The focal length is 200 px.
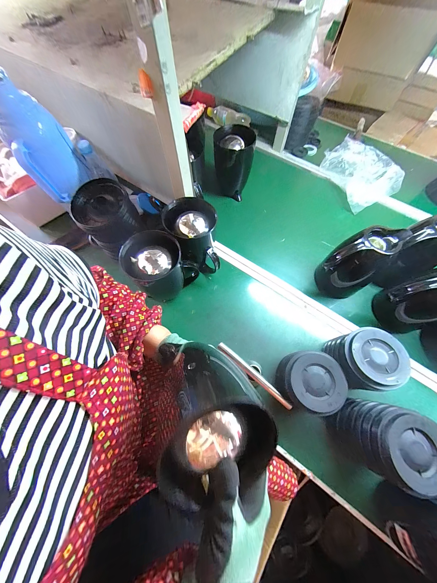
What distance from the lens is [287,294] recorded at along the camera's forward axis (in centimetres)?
61.0

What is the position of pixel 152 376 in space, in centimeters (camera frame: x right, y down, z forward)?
(-13.6, 17.4, 41.1)

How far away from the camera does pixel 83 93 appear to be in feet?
1.605

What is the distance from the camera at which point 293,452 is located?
1.477ft

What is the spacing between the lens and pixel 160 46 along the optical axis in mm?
274

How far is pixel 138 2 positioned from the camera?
0.252 m

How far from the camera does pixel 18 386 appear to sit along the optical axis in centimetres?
16.5

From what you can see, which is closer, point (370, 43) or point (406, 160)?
point (406, 160)

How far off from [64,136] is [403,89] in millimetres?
1741

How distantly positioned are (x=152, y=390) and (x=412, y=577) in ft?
2.236

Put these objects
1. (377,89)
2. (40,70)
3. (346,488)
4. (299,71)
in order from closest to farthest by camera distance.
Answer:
1. (346,488)
2. (40,70)
3. (299,71)
4. (377,89)

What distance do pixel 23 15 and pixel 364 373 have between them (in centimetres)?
134.3

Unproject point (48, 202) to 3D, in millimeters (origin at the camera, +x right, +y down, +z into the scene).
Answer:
(-587, -308, 691)

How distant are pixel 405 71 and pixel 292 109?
89.5 centimetres

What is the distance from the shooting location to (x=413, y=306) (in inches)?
19.21

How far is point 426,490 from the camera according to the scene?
0.314m

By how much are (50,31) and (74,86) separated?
1.004ft

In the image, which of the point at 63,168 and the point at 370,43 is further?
the point at 370,43

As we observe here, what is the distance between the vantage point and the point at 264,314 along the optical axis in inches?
22.99

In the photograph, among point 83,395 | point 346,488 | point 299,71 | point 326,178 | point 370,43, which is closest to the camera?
point 83,395

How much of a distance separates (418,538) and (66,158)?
3.630ft

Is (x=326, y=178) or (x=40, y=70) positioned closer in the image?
(x=40, y=70)

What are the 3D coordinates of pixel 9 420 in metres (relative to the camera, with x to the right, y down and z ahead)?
(-0.171, 0.106, 0.164)
